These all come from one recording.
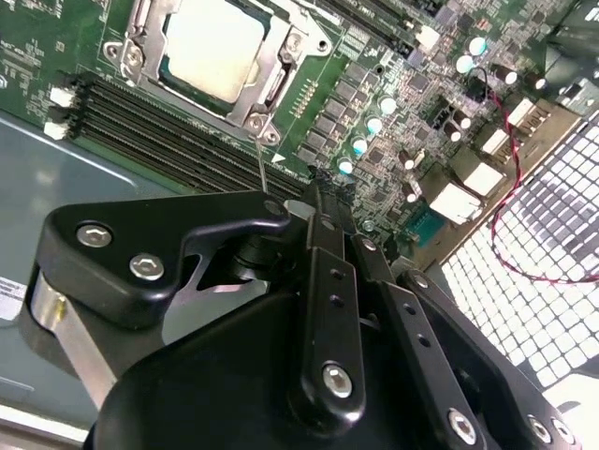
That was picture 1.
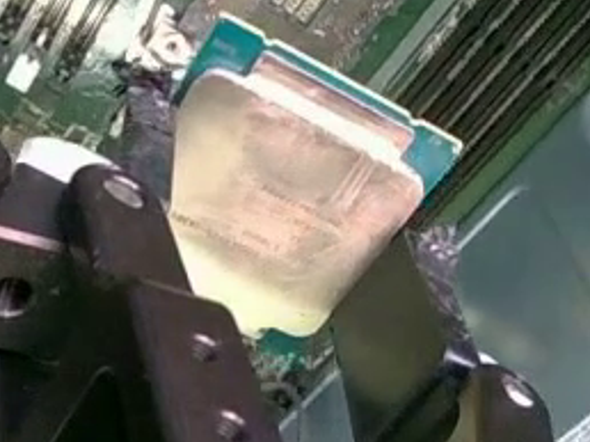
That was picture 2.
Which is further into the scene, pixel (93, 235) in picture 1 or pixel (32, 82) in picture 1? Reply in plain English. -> That would be pixel (32, 82) in picture 1.
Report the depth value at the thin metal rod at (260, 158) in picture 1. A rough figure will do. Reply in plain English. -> About 9 inches from the camera.
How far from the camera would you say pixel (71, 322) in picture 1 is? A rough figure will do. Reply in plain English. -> Around 3 inches.
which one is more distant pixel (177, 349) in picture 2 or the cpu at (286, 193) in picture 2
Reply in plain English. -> The farther one is the cpu at (286, 193) in picture 2.
